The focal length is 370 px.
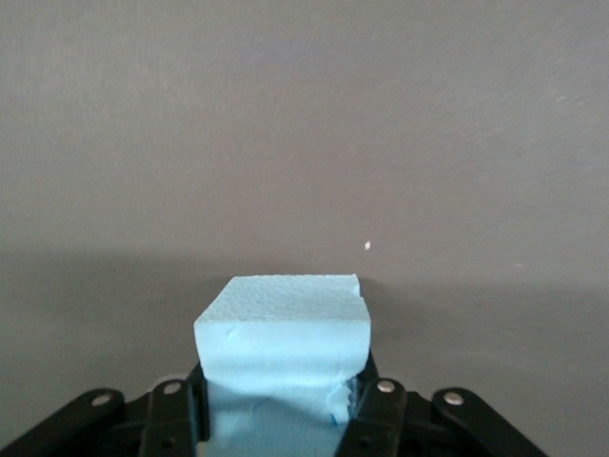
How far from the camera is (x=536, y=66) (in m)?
0.171

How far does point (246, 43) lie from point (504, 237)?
15.7 cm

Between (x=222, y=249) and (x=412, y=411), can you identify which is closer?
(x=412, y=411)

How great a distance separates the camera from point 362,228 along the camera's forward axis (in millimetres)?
184

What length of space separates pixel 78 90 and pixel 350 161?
141 mm

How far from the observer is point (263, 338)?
12.2 centimetres

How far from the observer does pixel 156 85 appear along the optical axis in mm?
181

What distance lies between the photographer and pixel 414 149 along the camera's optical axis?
0.584ft

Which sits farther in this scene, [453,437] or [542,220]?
[542,220]

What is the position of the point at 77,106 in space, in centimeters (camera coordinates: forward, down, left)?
(18.4, -6.3, 11.6)

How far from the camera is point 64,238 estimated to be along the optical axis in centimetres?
19.2

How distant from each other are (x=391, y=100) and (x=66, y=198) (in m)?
0.173

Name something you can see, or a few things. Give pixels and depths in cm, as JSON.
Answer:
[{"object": "blue block", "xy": [282, 328], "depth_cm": 12.1}]

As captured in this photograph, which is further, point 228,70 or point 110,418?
point 228,70

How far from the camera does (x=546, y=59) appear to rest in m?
0.170

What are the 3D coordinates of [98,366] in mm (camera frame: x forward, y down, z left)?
(200, 75, 114)

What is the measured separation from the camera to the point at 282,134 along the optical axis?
181 mm

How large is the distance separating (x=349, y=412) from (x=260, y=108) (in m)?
0.139
